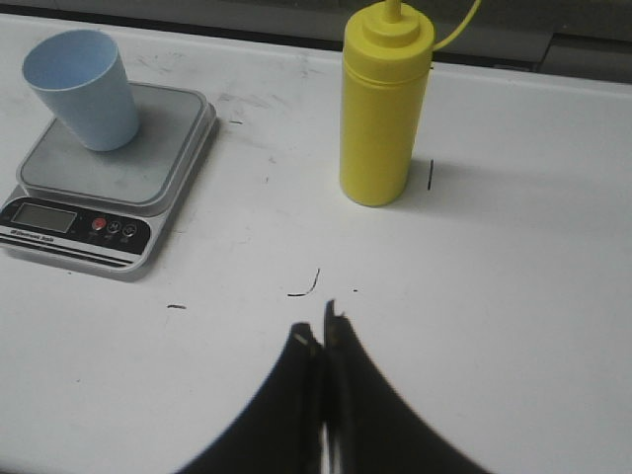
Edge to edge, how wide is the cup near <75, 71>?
7.1 cm
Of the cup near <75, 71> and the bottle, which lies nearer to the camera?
the bottle
